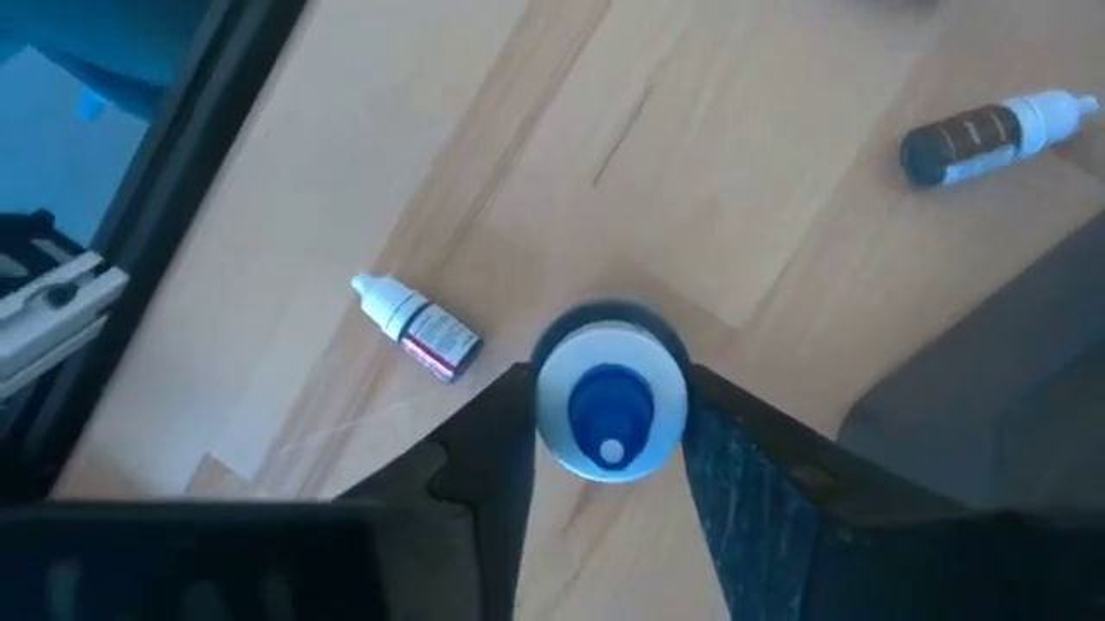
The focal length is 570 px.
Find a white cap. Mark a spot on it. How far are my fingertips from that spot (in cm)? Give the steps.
Where the fingertips would meet: at (606, 405), depth ≈ 10.9 cm
White cap: at (392, 301), depth ≈ 18.3 cm
Ahead = object depth - fingertip depth = 18.3 - 10.9 = 7.4 cm
Right of the fingertips ≈ -6.2 cm
Down from the fingertips ≈ -2.1 cm
Straight-line distance = √(ahead² + right² + down²) = √(7.4² + (-6.2)² + (-2.1)²) = 9.9 cm
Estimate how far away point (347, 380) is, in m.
0.20
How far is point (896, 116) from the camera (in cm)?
17.6
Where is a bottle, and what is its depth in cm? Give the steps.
Pixel: (432, 335)
Edges: (396, 341), (427, 299)
Apparent size = √((427 - 396)² + (341 - 299)²) = 52 px
Physical size ≈ 1.7 cm
Distance from the camera = focal length × physical size / apparent size = 570 × 1.7 / 52 = 18.6 cm
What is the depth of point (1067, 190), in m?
0.17
